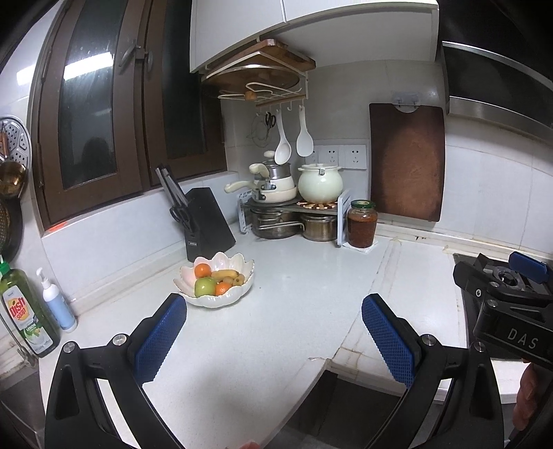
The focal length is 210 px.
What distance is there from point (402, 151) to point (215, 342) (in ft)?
2.450

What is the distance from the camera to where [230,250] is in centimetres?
73.7

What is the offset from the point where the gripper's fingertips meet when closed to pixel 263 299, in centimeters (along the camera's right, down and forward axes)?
(-2.3, 11.5, 34.4)

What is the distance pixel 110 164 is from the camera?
465 millimetres

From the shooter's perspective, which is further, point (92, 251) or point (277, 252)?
point (277, 252)

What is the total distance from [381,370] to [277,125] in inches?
31.38

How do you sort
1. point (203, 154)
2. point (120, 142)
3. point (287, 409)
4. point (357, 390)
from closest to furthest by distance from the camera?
1. point (287, 409)
2. point (357, 390)
3. point (120, 142)
4. point (203, 154)

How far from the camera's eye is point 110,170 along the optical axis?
471 millimetres

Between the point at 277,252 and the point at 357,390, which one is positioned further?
the point at 277,252

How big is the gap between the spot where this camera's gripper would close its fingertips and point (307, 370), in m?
0.250

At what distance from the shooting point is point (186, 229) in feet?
2.052

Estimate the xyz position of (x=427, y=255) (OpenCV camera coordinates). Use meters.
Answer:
(0.502, 0.067, 0.564)

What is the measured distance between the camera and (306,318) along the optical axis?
1.332ft

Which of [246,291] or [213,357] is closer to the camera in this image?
[213,357]

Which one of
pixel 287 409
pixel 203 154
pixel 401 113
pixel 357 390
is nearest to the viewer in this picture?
pixel 287 409

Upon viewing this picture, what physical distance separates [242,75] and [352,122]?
1.382 feet

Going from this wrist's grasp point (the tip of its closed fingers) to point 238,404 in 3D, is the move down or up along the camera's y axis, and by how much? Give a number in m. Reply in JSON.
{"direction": "down", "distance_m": 0.214}

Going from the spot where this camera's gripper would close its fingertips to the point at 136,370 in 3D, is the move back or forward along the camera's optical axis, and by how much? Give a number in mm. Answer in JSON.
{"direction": "back", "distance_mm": 76}

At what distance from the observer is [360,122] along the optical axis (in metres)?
0.636

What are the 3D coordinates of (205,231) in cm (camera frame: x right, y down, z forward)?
(-21.2, -0.9, 63.3)

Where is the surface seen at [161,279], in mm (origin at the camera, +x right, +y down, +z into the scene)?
(-346, 139, 582)

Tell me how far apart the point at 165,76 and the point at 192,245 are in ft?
2.090

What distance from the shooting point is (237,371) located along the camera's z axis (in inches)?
11.64

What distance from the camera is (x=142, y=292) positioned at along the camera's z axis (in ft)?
1.701

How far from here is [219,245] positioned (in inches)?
27.63

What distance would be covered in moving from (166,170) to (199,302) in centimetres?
35.9

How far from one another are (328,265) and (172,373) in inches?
18.99
